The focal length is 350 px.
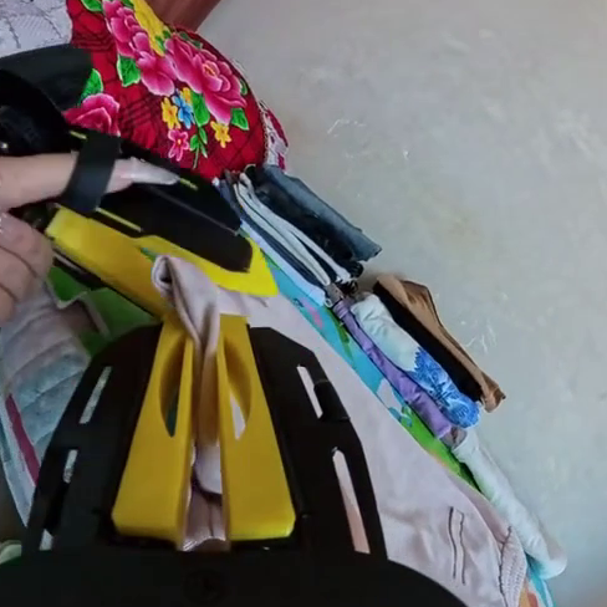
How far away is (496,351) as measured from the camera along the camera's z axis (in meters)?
1.06

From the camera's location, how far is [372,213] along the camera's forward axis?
1.17 meters

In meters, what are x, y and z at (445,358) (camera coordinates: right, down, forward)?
(0.329, 0.119, 0.778)

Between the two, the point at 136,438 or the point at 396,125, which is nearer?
the point at 136,438

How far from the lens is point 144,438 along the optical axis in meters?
0.07

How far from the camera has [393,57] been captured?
110.1cm

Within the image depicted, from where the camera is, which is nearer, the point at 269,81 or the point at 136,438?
the point at 136,438

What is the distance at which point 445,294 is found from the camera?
3.628ft

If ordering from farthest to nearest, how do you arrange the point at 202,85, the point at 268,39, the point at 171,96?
1. the point at 268,39
2. the point at 202,85
3. the point at 171,96

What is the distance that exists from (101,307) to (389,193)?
1071mm

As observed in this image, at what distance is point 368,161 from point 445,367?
28.94 inches

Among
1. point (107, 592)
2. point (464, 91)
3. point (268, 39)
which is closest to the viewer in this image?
point (107, 592)

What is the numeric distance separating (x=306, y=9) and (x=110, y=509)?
66.69 inches

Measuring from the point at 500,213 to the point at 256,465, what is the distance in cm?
120.5

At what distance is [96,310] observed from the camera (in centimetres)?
24.8

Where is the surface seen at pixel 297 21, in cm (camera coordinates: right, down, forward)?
(5.5, -115.4, 119.9)

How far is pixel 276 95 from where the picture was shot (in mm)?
1242

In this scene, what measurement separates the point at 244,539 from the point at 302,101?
1.41m

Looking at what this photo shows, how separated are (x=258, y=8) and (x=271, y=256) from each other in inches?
50.43

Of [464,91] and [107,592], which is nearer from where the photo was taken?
[107,592]

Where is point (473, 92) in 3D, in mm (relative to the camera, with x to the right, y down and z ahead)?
(614, -690, 1026)

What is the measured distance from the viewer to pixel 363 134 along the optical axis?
1.16 m

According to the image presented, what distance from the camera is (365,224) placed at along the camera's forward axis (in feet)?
3.86
